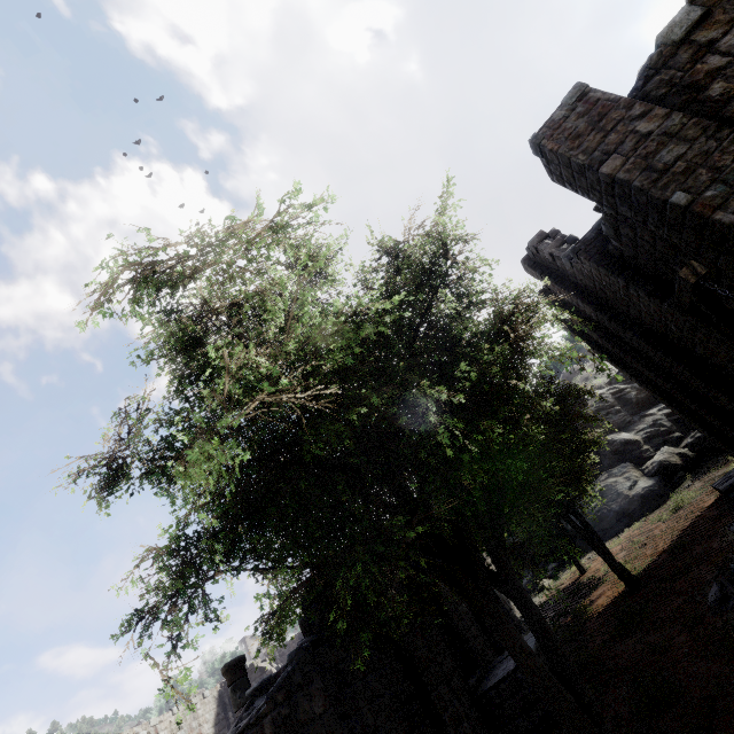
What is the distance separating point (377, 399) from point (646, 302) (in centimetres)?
980

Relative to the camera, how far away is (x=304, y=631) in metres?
8.38

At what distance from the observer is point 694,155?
235 inches

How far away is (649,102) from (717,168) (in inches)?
80.8

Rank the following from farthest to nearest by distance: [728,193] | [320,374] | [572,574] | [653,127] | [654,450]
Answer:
[654,450]
[572,574]
[653,127]
[728,193]
[320,374]

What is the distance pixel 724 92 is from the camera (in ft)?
20.1

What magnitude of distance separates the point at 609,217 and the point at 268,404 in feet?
30.0

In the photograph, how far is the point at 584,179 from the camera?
744cm

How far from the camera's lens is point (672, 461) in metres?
26.1

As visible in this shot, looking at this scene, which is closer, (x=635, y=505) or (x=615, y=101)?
(x=615, y=101)

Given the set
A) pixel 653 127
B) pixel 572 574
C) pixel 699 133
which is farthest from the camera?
pixel 572 574

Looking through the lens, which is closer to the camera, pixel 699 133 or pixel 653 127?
pixel 699 133

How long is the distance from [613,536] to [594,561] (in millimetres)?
4353

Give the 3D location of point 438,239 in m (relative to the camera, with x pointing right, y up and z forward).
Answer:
(1.42, 2.54, 7.28)

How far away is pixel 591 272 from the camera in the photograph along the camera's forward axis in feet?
39.1

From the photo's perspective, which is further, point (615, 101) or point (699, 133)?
point (615, 101)

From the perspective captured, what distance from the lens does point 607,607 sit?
50.2 feet

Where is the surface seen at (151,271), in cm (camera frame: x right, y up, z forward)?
(-265, 118, 453)

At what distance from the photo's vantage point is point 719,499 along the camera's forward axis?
17.8 m

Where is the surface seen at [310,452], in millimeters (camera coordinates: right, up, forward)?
(-732, -1102, 4734)

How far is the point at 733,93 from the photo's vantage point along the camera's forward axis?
19.9 feet

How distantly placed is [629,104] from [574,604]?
826 inches

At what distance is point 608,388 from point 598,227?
3017 centimetres
